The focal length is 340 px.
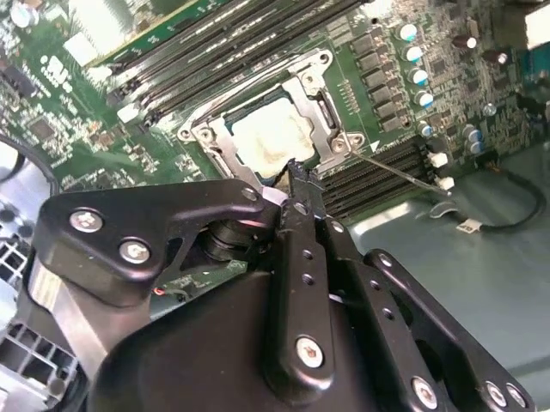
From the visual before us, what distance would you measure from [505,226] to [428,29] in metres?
0.120

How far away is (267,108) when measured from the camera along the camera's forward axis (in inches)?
7.78

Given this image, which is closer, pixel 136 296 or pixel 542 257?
pixel 136 296

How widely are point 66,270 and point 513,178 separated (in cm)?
23.7

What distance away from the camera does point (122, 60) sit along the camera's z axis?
170 millimetres

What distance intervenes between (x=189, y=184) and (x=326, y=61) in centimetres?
12.9

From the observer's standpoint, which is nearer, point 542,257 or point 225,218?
point 225,218

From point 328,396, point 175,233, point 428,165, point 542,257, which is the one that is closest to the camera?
point 328,396

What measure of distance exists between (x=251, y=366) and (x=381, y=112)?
0.180m

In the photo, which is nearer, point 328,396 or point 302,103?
point 328,396

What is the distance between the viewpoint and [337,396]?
64mm

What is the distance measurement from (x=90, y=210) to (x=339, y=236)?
80 mm

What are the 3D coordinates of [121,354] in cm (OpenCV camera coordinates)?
(-2.4, 2.4, 5.4)

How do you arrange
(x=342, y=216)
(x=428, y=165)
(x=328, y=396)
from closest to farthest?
(x=328, y=396), (x=428, y=165), (x=342, y=216)

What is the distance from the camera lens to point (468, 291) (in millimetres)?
182

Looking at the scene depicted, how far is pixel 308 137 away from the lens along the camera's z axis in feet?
0.692

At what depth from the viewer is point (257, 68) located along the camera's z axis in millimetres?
192

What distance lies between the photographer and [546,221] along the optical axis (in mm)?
186

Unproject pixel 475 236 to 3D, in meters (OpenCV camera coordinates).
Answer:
(0.122, 0.019, 0.204)

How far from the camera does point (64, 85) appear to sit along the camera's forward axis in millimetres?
192

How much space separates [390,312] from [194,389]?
52 mm

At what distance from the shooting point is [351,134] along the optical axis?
0.709 ft

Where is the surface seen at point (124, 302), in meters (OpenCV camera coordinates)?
(-0.030, 0.019, 0.067)
